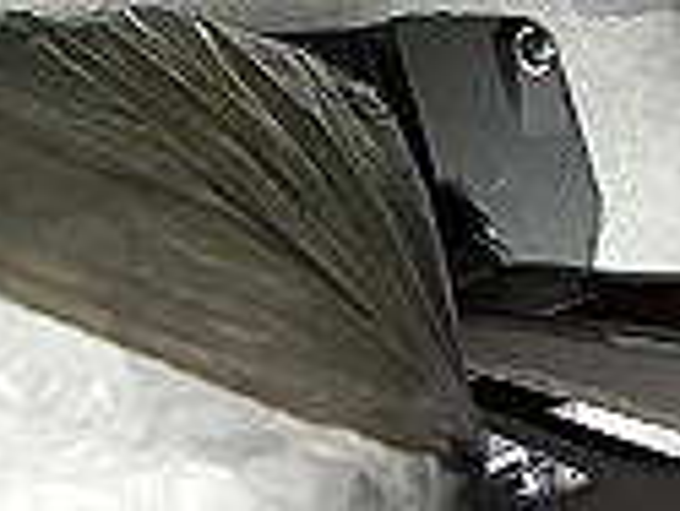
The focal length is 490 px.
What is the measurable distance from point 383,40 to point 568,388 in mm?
396

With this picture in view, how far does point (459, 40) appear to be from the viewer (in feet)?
1.76

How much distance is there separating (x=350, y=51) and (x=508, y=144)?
198mm

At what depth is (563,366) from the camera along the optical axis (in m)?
0.25

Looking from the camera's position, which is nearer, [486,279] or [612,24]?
[486,279]

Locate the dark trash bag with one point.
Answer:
(171, 203)

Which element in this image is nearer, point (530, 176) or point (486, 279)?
point (486, 279)

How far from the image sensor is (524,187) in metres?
0.55

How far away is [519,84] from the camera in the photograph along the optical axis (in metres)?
0.57

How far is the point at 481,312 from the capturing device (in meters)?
0.29

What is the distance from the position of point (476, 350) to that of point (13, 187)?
238 mm

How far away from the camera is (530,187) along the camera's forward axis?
556mm

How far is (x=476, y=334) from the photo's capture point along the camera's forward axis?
0.934 feet

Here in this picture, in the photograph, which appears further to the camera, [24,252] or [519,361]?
[519,361]

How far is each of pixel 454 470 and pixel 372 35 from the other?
1.581ft

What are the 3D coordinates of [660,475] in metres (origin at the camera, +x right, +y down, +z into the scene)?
(0.126, 0.087, 0.201)

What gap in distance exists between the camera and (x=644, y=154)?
137.8cm

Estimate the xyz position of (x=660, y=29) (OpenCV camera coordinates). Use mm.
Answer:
(735, -519, 1172)
